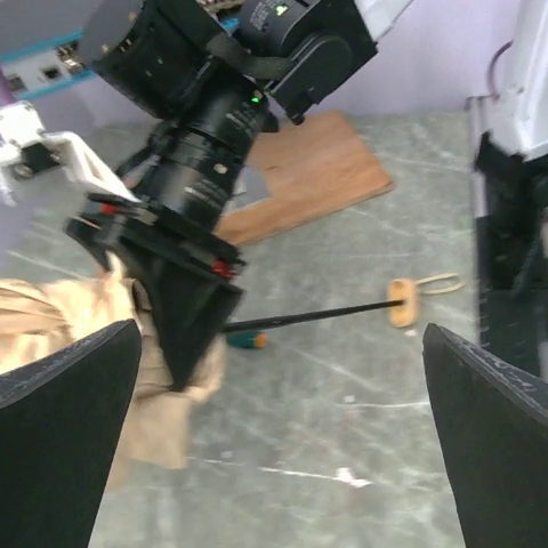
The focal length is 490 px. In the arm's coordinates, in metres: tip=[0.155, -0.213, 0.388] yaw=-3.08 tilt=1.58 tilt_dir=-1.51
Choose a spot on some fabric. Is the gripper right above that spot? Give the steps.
Fabric: at (11, 320)
Spot straight below the gripper: below the image
Error right in the image ≈ -0.151 m
Error up in the image ≈ 0.055 m
Image right, in the arm's axes = (cos(yaw), sin(yaw)) = (cos(-3.08), sin(-3.08)) = (-0.998, -0.062)
Image up, in the arm's axes = (-sin(yaw), cos(yaw)) = (0.062, -0.998)
Move = error right × image right + error up × image up = -0.151 × (-0.998, -0.062) + 0.055 × (0.062, -0.998) = (0.154, -0.046) m
Goal = tip + move = (0.155, -0.213) + (0.154, -0.046) = (0.309, -0.259) m
Length of the move = √(0.154² + (-0.046)²) = 0.161 m
Lined up (within 0.02 m)? 0.161 ≥ 0.02, so no
